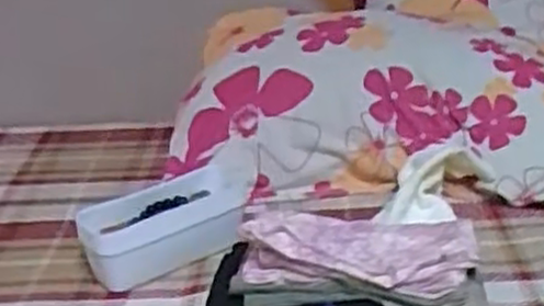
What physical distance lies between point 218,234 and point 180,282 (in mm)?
77

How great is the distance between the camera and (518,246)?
1.03m

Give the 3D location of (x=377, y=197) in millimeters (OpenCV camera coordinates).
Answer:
(156, 66, 1180)

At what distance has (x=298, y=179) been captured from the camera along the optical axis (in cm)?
119.5

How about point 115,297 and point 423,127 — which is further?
point 423,127

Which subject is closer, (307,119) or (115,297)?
(115,297)

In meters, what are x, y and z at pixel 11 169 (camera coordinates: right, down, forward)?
(-0.438, 0.027, 1.371)

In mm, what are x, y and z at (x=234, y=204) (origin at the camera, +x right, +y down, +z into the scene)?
(-48, 66, 1041)

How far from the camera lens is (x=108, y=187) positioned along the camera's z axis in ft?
4.18

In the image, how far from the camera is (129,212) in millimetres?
1036

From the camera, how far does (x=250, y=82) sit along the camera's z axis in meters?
1.27

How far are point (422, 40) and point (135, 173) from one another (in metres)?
0.51

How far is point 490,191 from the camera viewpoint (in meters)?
1.12

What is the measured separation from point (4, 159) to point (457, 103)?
2.529 feet

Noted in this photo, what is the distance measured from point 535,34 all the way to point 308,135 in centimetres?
51.8

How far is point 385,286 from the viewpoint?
2.856 ft

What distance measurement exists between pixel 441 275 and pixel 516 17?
2.332 feet

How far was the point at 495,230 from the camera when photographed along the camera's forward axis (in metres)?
1.07

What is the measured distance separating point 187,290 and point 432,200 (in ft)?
1.15

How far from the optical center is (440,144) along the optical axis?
1113 mm
